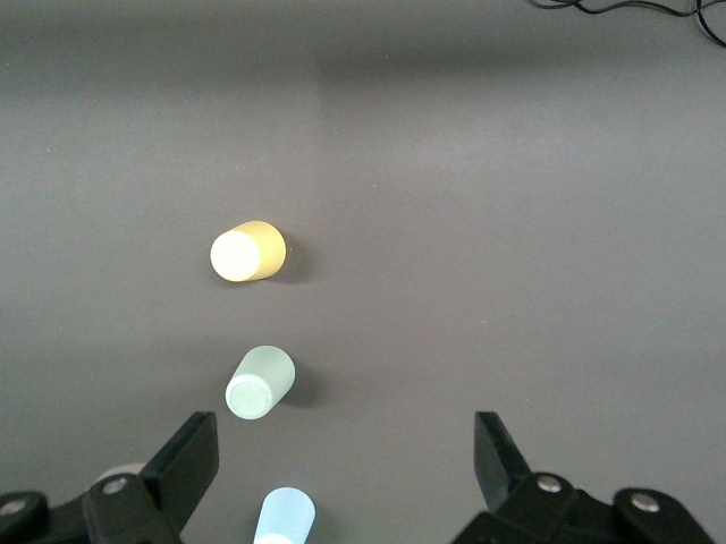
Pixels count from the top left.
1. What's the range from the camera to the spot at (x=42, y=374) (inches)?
The depth is 23.9 in.
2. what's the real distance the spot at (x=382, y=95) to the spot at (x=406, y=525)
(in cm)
~59.0 cm
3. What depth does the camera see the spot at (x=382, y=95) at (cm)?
It's 54.0 cm away.
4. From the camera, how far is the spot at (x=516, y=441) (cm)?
Roughly 60.3 cm.
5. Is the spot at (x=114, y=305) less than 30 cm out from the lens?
Nope.
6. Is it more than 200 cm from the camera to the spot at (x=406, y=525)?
Nope.
